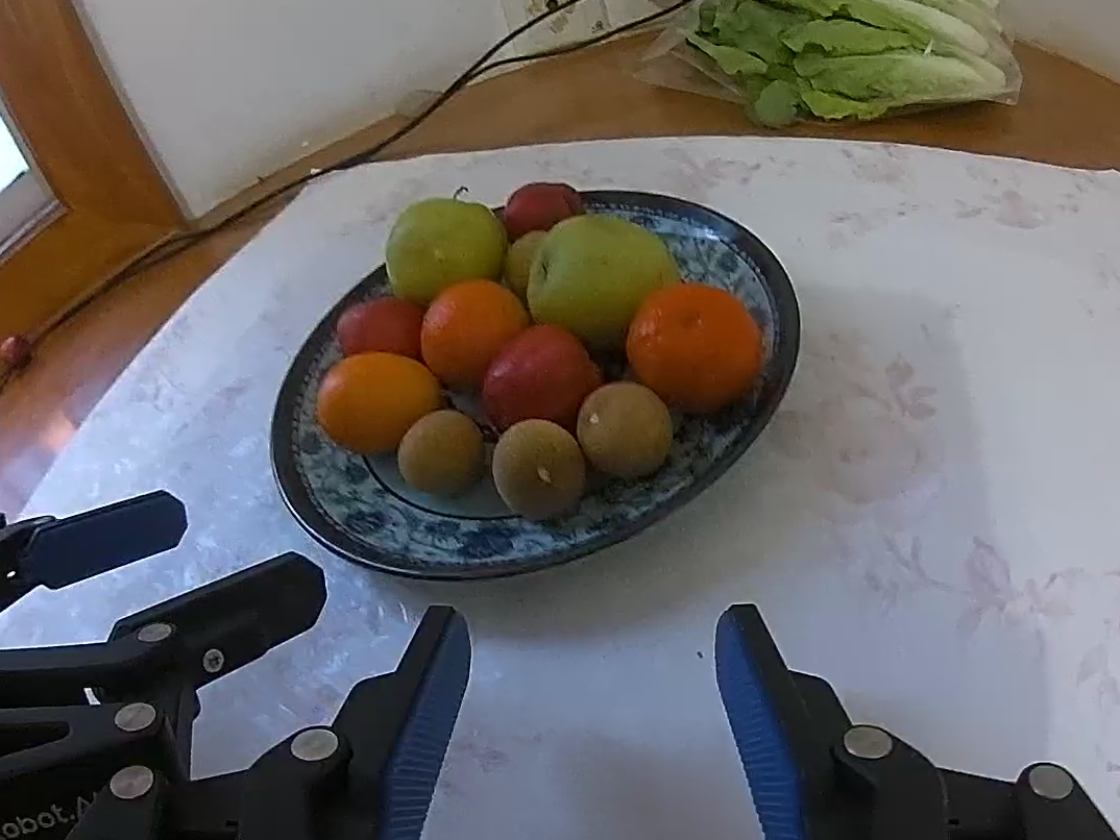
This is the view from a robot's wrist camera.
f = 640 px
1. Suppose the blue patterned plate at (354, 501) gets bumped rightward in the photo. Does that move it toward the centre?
yes
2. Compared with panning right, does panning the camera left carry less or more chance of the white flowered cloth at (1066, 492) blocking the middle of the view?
less
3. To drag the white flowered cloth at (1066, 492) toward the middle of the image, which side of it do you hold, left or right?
left
